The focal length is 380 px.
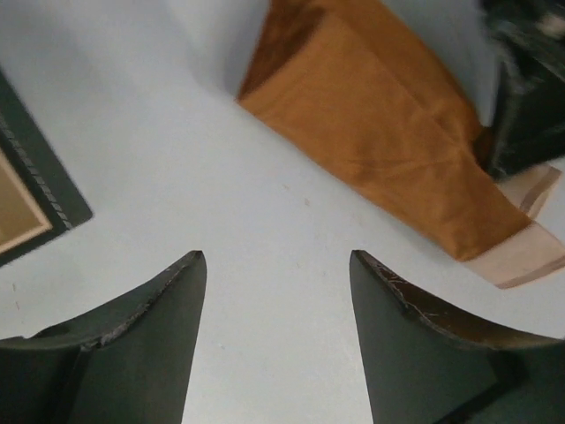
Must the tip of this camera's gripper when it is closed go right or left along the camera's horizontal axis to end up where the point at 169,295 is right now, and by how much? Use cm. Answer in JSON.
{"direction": "left", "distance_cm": 2.8}

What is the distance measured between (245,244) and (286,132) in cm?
7.4

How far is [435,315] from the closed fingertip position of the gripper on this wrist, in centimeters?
7.5

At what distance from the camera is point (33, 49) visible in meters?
0.205

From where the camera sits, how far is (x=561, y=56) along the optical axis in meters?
0.174

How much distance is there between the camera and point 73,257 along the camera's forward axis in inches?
8.81

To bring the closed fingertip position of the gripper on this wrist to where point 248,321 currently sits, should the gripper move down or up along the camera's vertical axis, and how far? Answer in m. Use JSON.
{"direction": "down", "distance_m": 0.053}

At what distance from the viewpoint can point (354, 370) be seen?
0.891 ft

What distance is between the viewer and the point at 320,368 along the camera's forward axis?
266mm

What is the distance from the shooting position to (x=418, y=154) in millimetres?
241

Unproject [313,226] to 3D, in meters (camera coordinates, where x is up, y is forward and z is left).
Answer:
(-0.010, 0.251, -0.020)

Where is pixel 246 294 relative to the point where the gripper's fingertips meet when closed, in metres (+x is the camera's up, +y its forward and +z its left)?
(-0.035, 0.099, 0.021)

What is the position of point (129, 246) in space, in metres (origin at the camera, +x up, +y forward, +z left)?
(-0.021, 0.229, 0.093)

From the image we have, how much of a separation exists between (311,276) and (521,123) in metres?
0.155

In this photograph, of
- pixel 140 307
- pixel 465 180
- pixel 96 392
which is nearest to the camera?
pixel 96 392

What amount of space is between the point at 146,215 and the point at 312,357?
0.480 feet

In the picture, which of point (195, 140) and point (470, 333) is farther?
point (195, 140)

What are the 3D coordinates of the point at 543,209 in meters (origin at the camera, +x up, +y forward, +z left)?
(0.002, 0.285, -0.197)

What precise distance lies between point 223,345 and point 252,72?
172mm

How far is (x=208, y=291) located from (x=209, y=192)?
0.210 feet

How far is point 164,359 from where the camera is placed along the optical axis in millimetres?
97

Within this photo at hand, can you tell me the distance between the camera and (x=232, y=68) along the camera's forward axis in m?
0.227

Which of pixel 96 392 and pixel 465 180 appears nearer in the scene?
pixel 96 392

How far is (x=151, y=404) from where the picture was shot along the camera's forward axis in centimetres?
8.8

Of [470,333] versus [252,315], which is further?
[252,315]

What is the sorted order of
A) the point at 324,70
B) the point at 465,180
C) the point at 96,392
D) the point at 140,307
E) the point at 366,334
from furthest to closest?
the point at 465,180
the point at 324,70
the point at 366,334
the point at 140,307
the point at 96,392

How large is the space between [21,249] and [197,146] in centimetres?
10.5
